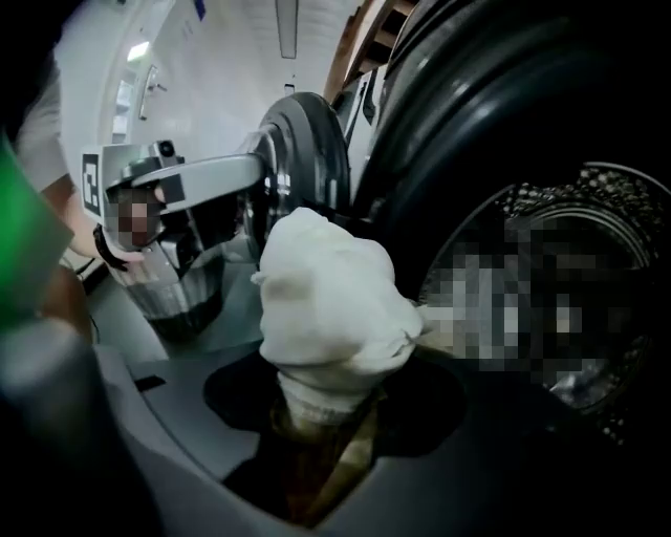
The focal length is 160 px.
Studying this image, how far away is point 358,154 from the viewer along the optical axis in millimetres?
458

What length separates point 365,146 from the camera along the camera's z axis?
0.422 metres

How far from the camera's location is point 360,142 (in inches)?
17.35
